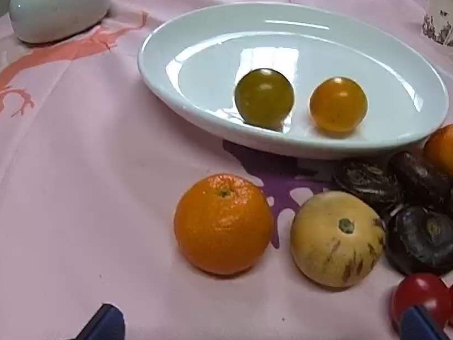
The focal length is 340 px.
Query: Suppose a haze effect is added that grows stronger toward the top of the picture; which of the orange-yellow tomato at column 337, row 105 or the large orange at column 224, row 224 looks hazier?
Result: the orange-yellow tomato
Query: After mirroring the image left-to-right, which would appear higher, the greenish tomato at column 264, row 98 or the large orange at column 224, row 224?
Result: the greenish tomato
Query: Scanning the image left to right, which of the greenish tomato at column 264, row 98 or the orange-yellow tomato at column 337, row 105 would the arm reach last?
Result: the orange-yellow tomato
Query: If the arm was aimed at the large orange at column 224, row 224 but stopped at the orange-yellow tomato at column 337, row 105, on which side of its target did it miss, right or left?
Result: right
